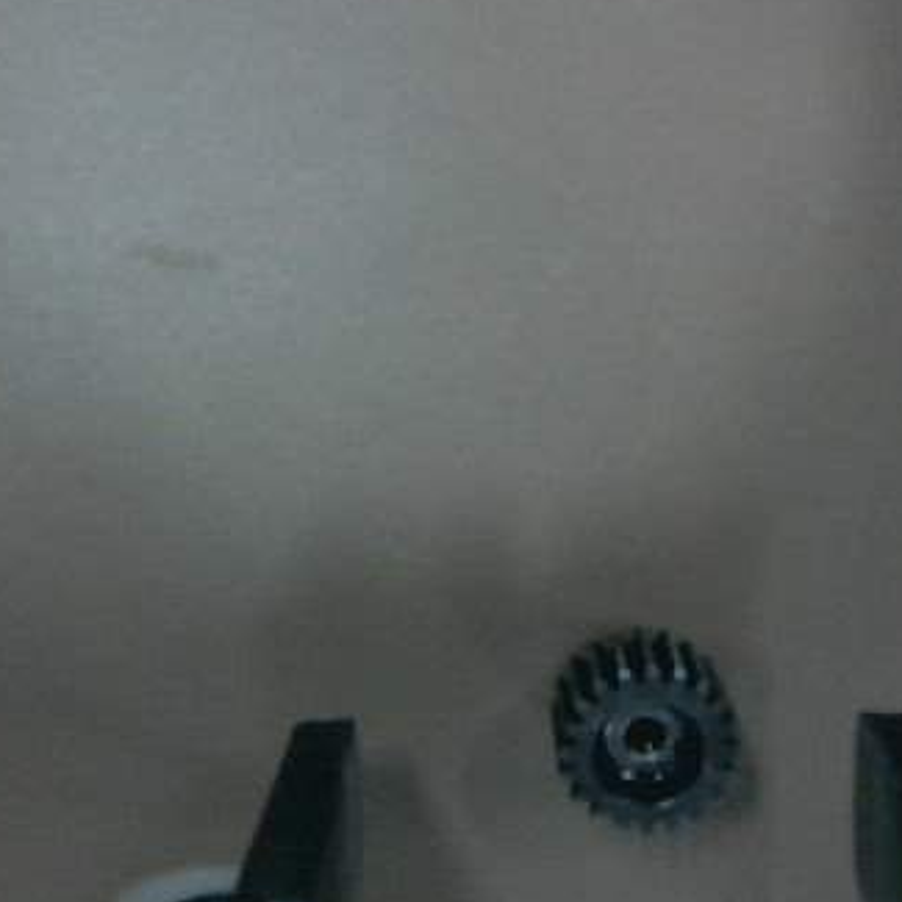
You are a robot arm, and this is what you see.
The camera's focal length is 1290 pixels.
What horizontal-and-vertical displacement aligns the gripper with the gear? 0.2 inches right, 0.4 inches up
